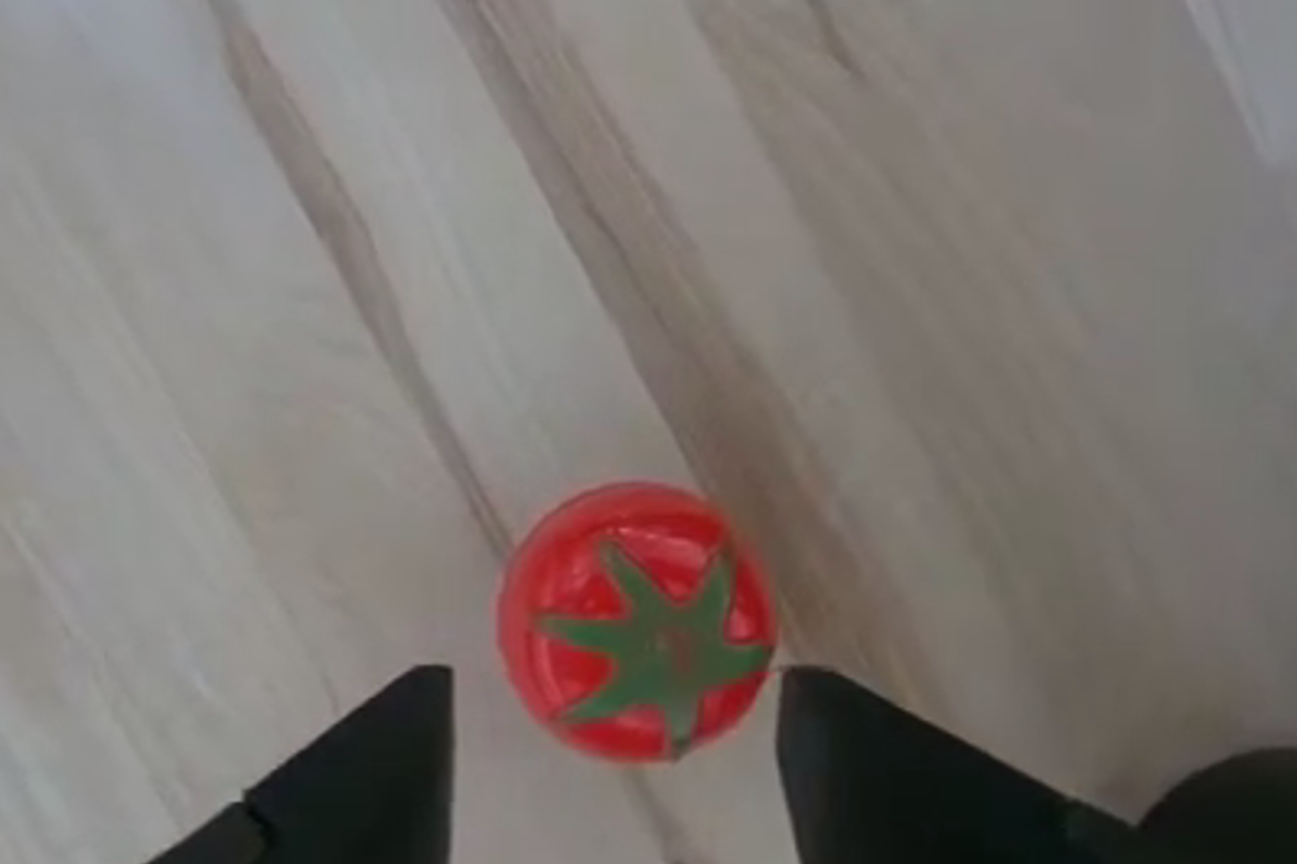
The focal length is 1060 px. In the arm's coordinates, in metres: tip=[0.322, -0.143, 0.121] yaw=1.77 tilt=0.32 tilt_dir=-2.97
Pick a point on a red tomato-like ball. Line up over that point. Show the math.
Red tomato-like ball: pixel (637, 621)
Where the gripper would land: (584, 630)
Error right in the image ≈ 0.009 m
Error up in the image ≈ 0.001 m
Image right, in the arm's axes = (cos(yaw), sin(yaw)) = (cos(1.77), sin(1.77)) = (-0.198, 0.980)
Image up, in the arm's axes = (-sin(yaw), cos(yaw)) = (-0.980, -0.198)
Move = error right × image right + error up × image up = 0.009 × (-0.198, 0.980) + 0.001 × (-0.980, -0.198) = (-0.003, 0.009) m
New position = tip + move = (0.322, -0.143) + (-0.003, 0.009) = (0.319, -0.134) m
Distance to move = √((-0.003)² + 0.009²) = 0.009 m
Already lined up (within 0.02 m)? 0.009 < 0.02, so yes
